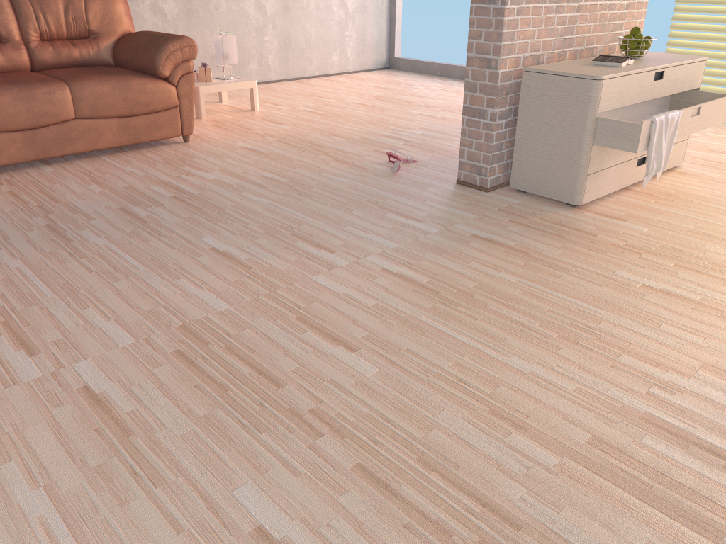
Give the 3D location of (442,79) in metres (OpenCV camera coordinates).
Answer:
(0.85, -2.05, 6.68)

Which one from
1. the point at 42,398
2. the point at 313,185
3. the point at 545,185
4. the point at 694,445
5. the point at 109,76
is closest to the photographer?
the point at 694,445

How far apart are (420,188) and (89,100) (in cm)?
196

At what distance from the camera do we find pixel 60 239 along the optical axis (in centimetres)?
261

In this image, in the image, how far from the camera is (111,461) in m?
1.43

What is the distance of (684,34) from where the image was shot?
5.00 meters

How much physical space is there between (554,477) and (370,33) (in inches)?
255

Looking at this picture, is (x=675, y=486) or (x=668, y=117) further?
(x=668, y=117)

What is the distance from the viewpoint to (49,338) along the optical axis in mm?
1904

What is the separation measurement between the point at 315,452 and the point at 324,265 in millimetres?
1039

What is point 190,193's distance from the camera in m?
3.16

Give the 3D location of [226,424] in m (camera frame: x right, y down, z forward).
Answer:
(-0.34, 0.38, 1.55)

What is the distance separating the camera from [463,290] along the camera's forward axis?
222 cm

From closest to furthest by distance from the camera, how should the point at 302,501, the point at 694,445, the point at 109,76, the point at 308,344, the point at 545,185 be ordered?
the point at 302,501, the point at 694,445, the point at 308,344, the point at 545,185, the point at 109,76

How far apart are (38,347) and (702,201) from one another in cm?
298

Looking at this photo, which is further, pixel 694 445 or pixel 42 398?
pixel 42 398

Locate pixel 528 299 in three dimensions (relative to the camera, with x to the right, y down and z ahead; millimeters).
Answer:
(568, 94, 2158)

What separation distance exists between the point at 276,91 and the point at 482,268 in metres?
4.11

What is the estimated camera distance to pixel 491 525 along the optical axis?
50.0 inches

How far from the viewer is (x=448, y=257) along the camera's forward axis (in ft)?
8.12

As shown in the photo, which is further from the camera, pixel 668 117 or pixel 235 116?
pixel 235 116

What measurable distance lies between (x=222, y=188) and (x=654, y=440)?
2393 millimetres

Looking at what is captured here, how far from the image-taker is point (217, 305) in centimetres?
210
